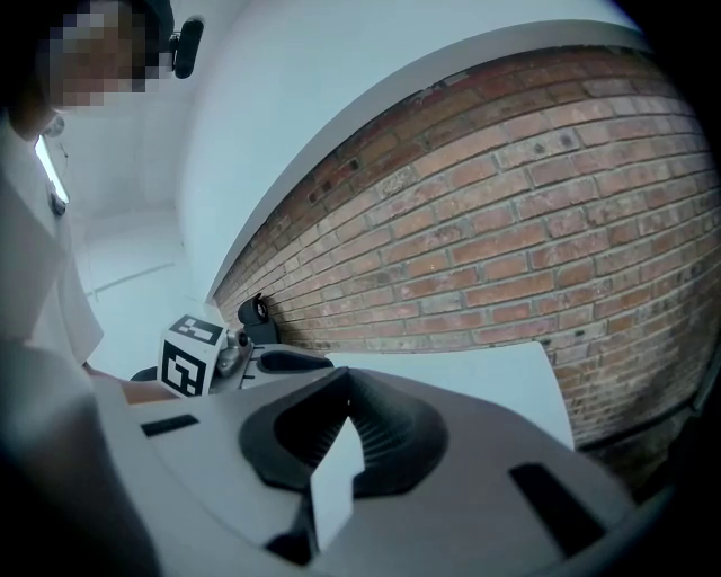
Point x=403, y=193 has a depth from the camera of 15.6 inches.
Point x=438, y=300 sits 17.2 inches from the camera.
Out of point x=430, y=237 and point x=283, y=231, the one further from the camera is point x=283, y=231.
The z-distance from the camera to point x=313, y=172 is 20.0 inches.
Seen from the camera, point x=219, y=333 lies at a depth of 6.4 inches.
